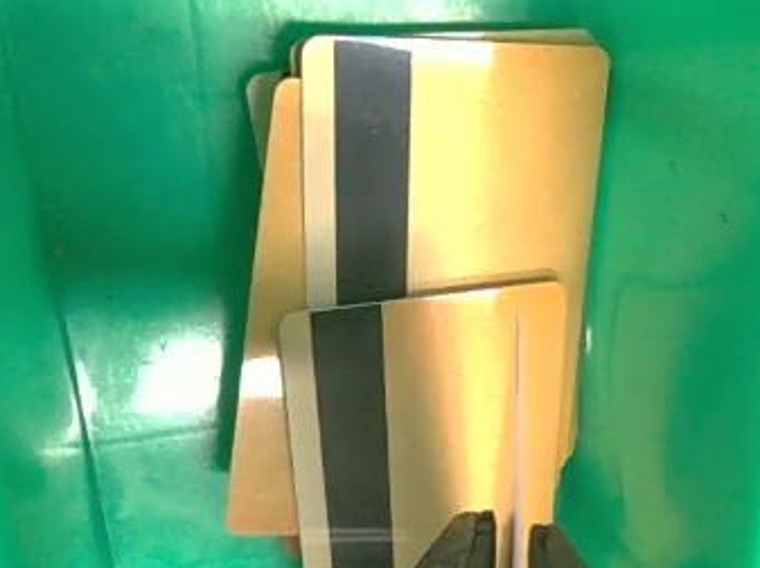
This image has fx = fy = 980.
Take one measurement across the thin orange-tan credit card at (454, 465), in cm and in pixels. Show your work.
Real span ≈ 5.4 cm
Edge pixels: (295, 483), (556, 455)
Span in the image = √((556 - 295)² + (483 - 455)²) = 262 px
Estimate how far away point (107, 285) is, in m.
0.166
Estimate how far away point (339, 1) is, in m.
0.158
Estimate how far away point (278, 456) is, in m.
0.182
